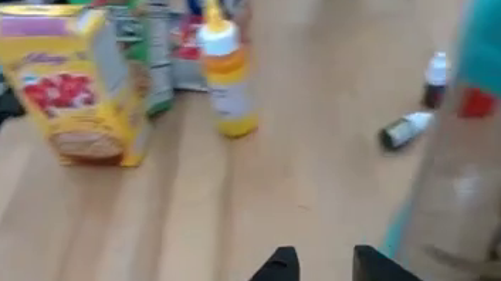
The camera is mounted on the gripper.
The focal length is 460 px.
If one arm comes in from the left edge of the photo and another from the right, which arm is nearer to the white cap @ (437, 70), right or left?
Answer:
right
If the robot shifts sideways to the camera's left, does it go toward or away from the cereal box @ (50, 41)?
Answer:
toward
Is the right half of the image free of the cereal box @ (50, 41)?
Answer:
yes
